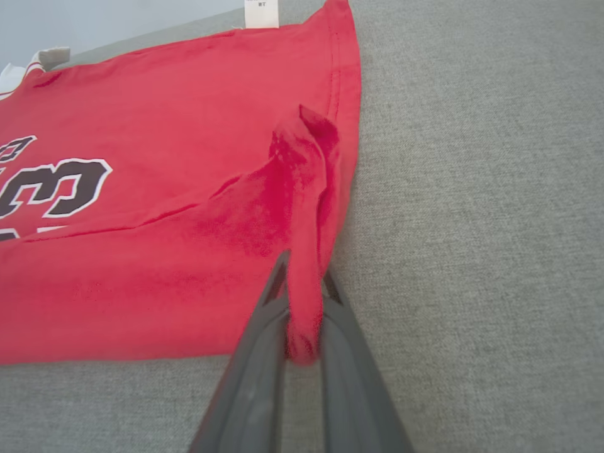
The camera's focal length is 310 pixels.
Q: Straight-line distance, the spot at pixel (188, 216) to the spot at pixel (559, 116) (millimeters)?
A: 180 mm
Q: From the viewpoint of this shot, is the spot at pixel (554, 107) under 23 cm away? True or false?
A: true
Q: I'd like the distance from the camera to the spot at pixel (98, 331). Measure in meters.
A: 0.126 m
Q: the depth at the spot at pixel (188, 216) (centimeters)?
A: 13.7 cm
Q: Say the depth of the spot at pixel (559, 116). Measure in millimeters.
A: 142 mm
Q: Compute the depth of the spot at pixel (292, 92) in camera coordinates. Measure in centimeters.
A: 18.9 cm
